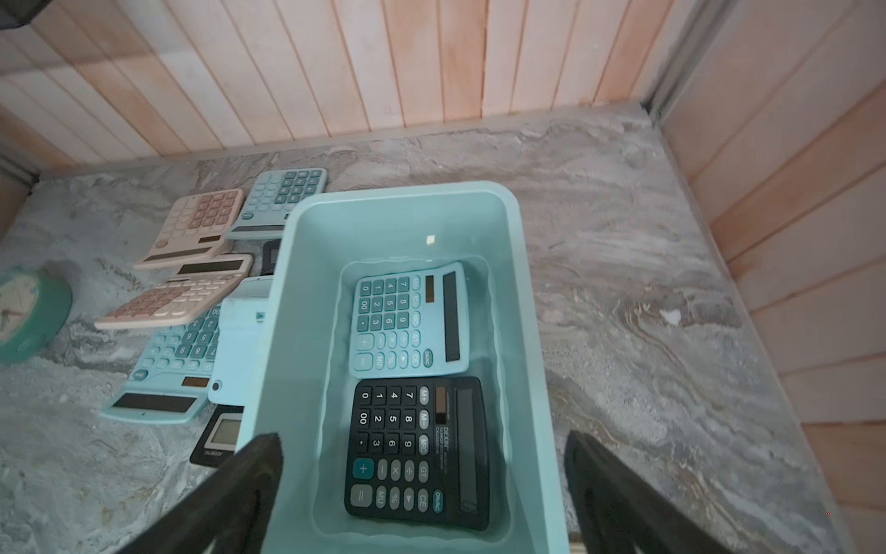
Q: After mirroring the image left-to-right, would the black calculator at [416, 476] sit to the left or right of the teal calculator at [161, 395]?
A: left
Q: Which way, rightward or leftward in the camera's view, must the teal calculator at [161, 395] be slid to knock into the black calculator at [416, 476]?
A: rightward
